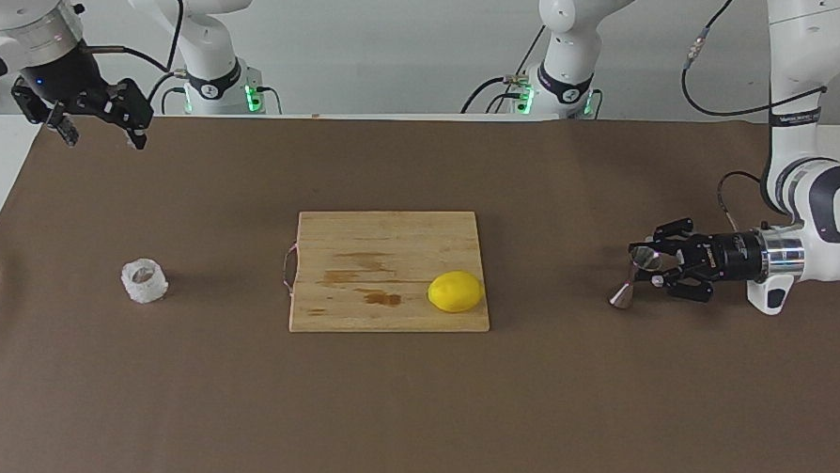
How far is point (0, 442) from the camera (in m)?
0.843
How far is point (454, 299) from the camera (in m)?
0.922
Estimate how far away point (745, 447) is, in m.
0.856
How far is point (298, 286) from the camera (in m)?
0.985
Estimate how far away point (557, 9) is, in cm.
110.4
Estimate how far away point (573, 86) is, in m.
1.289
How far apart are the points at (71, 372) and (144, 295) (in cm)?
15.6
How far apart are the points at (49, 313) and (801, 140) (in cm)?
124.8
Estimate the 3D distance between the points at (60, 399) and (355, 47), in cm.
134.6
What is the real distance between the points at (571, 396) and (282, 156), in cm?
70.3
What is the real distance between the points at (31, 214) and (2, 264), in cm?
11.2
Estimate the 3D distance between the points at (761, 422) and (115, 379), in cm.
99.7
